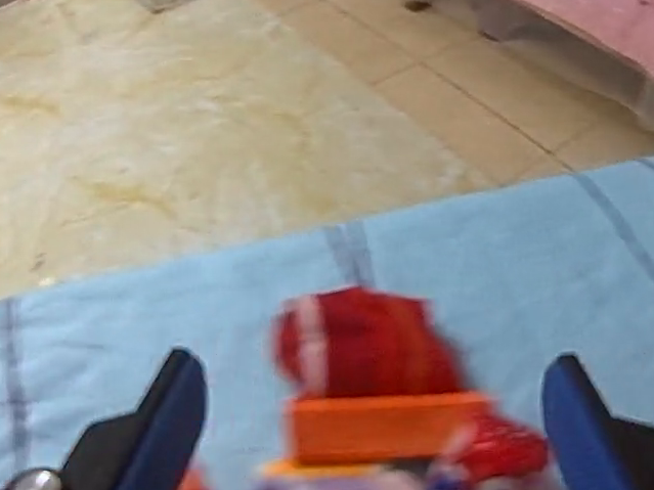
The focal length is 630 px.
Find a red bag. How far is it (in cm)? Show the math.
Pixel: (343, 343)
Edges: (273, 344), (440, 338)
Apparent span = sqrt((440 - 273)^2 + (344 - 338)^2) = 167 px
True span ≈ 8.0 cm
Depth = focal length * true span / apparent span = 630 * 8.0 / 167 = 30.2 cm
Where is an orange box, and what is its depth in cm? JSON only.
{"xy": [360, 430], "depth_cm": 26.1}
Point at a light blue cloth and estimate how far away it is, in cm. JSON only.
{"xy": [621, 268], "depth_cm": 35.3}
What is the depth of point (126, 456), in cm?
8.2
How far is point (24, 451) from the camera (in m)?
0.27
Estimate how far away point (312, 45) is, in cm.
187.9
